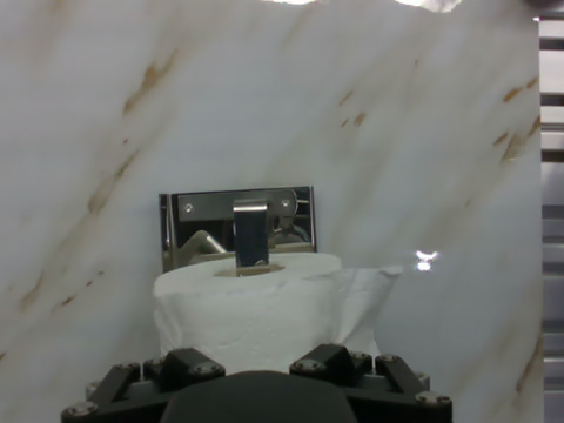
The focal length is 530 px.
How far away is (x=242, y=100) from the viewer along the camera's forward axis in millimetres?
360

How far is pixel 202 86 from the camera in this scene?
358 millimetres

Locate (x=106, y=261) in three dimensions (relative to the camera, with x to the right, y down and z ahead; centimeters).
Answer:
(-11.7, 3.3, 35.0)

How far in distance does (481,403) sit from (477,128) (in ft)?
0.62

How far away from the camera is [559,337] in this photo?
37.8 centimetres

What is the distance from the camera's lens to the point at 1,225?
344 mm

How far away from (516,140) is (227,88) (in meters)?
0.20

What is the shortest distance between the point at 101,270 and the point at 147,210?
0.05 metres

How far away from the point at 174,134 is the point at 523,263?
256 millimetres

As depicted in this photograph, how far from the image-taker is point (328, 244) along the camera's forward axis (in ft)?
1.19

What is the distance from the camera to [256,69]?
1.185ft

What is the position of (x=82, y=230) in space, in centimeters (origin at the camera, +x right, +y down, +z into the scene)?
(-13.2, 1.3, 34.9)

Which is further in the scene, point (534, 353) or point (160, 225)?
point (534, 353)

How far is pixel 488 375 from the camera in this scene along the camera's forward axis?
1.219 ft

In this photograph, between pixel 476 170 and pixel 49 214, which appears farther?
pixel 476 170

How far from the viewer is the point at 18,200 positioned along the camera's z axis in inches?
13.60

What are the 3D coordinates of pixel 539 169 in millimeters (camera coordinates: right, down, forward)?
(180, -29, 378)

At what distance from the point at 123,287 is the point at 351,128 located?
0.616ft

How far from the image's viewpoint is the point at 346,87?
0.37m

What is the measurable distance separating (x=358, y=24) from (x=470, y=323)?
0.22 m
